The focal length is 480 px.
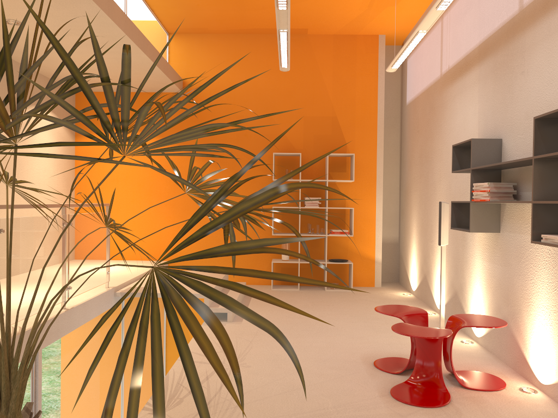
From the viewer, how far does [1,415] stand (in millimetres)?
2116

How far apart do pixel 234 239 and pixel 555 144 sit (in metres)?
2.09

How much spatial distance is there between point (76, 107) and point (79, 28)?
119 inches

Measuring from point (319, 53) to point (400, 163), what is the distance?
219 cm

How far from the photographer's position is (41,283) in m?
3.71

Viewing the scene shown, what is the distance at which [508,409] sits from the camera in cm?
306

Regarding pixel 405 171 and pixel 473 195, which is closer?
pixel 473 195

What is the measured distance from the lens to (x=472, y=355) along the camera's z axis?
13.6 feet

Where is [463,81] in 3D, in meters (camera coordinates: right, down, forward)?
(1.89, -1.31, 4.96)

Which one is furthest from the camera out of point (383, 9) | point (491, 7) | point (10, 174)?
point (383, 9)

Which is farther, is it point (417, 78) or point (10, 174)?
point (417, 78)

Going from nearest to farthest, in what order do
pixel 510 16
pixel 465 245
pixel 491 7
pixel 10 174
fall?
pixel 510 16, pixel 491 7, pixel 465 245, pixel 10 174

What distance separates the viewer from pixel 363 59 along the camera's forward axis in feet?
24.1

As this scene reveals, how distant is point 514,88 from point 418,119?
2860 millimetres

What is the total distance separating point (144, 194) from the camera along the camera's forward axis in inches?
294

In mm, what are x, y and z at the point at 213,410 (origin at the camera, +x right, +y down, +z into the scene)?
(-405, 1245, 2979)

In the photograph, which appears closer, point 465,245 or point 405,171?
point 465,245

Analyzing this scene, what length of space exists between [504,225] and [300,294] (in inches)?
131

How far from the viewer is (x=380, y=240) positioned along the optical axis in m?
7.39

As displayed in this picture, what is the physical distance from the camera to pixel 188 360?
112 cm

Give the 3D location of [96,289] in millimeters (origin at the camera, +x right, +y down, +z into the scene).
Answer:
(-1914, 841, 5058)

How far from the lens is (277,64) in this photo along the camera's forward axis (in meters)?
7.38

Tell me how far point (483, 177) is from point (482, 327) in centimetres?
133
